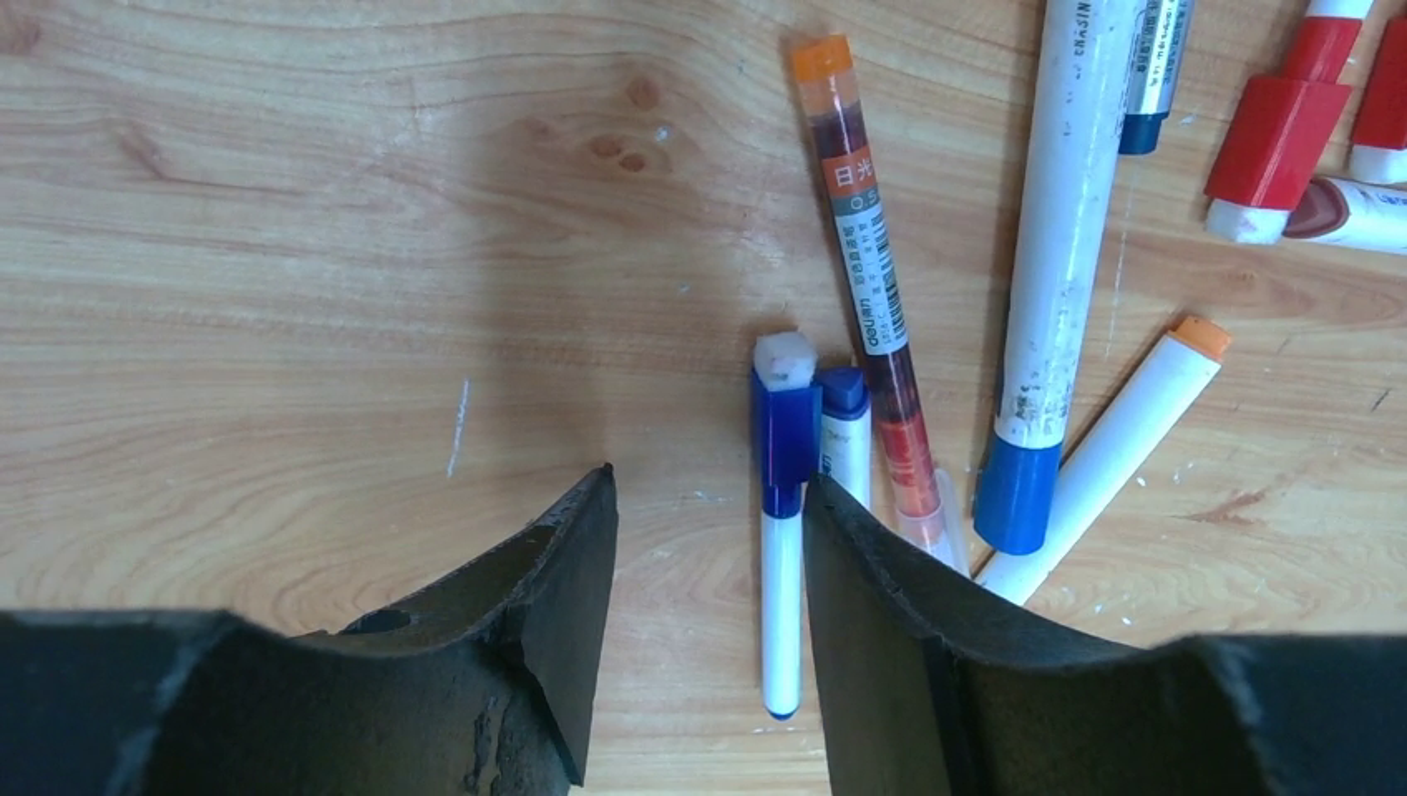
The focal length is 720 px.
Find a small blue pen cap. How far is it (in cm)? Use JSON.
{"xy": [1017, 473], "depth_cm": 16.1}
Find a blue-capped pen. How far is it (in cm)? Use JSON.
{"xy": [783, 355], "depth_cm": 13.7}
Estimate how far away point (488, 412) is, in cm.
14.2
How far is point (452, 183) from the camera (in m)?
0.121
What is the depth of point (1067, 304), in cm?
13.9
